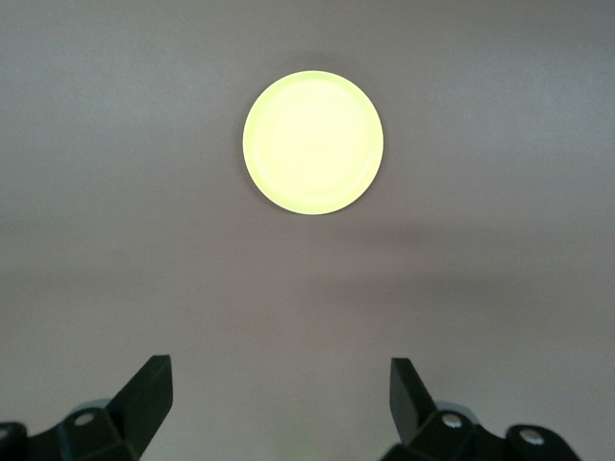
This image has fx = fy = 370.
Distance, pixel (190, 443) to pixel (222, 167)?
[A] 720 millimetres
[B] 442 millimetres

B

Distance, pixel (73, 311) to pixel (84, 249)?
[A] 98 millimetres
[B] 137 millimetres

A

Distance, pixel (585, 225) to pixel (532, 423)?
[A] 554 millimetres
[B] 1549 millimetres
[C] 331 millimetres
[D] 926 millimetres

C

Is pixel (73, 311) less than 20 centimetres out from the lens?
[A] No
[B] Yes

A

